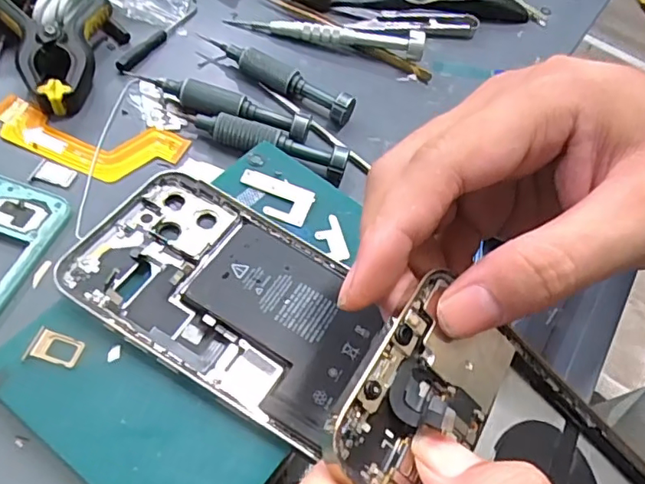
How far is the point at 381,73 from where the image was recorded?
370 mm

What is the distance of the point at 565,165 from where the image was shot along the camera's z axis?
0.179 meters

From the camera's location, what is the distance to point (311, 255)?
248mm

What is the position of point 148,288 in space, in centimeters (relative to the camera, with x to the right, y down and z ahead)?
(-7.1, 1.9, 22.8)

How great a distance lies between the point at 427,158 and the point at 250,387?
0.347 feet

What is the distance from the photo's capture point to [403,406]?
0.534 ft

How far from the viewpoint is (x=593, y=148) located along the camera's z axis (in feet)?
0.565

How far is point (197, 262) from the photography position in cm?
23.6

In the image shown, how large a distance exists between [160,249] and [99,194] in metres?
0.060

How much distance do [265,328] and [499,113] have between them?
4.66 inches

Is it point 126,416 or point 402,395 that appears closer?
point 402,395

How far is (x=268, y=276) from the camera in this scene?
0.237m

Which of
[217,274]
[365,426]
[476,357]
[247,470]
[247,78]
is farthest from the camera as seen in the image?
[247,78]

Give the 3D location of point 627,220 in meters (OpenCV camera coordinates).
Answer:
(0.088, -0.006, 0.161)

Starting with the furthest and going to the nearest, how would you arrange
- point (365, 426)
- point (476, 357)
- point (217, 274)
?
point (217, 274), point (476, 357), point (365, 426)

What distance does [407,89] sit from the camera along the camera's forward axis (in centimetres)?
36.6

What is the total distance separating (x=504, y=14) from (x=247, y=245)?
300 millimetres

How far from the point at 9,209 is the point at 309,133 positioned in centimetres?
15.9

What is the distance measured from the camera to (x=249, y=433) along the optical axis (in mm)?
207

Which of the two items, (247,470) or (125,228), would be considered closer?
(247,470)

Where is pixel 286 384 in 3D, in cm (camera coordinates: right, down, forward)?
(-1.4, 5.4, 21.3)

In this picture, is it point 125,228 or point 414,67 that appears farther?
point 414,67

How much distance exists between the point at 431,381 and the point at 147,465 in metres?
0.103
